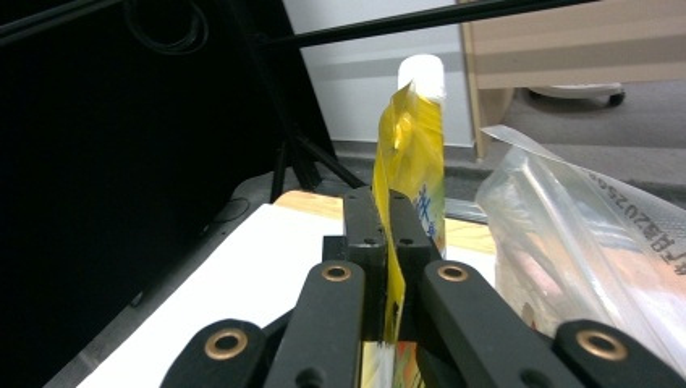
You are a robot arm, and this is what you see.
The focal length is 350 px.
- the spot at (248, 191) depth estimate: 6.0 ft
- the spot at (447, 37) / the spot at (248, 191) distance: 3.9 ft
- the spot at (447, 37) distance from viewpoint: 4.1 ft
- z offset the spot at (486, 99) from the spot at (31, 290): 1.1 ft
